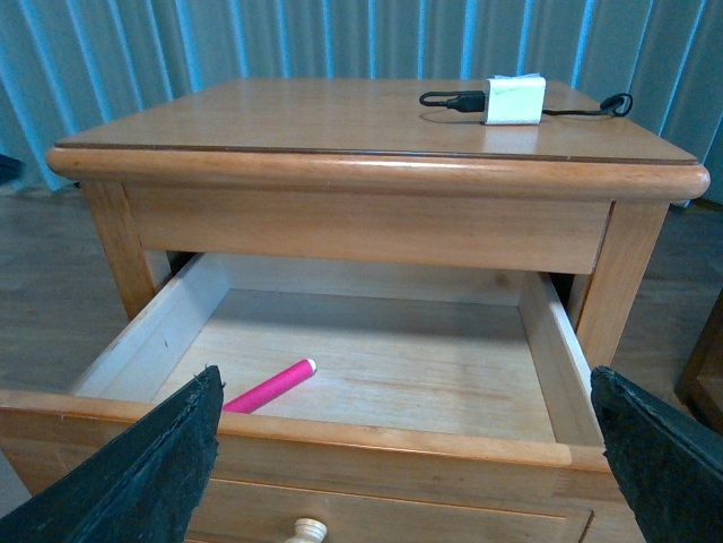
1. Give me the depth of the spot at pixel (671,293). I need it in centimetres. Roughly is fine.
I'd estimate 107 cm.
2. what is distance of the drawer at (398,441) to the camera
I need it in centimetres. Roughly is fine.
Roughly 22 cm from the viewpoint.
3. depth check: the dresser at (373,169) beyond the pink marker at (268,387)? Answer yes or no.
No.
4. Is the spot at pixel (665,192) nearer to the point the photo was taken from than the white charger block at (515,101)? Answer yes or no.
Yes.
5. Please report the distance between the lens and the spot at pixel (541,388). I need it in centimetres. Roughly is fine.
The depth is 39 cm.
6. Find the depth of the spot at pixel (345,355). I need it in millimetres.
That's 431 mm.
